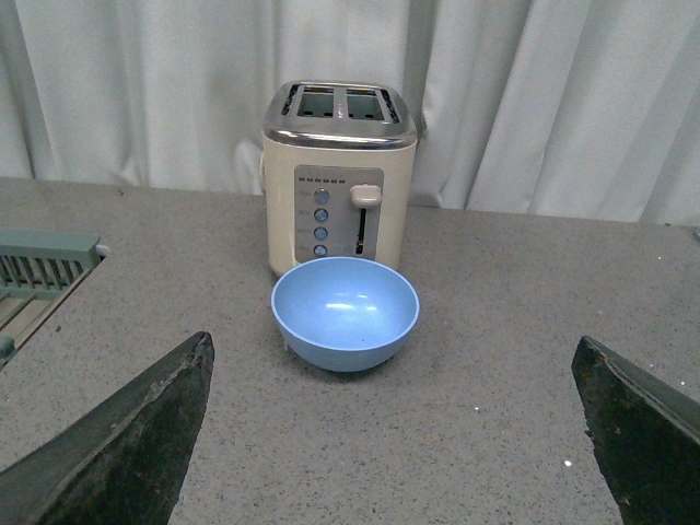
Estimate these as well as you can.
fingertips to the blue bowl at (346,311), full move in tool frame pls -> left: 1.3 cm, then down: 20.3 cm, then forward: 30.0 cm
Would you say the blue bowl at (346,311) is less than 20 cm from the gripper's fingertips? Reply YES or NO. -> NO
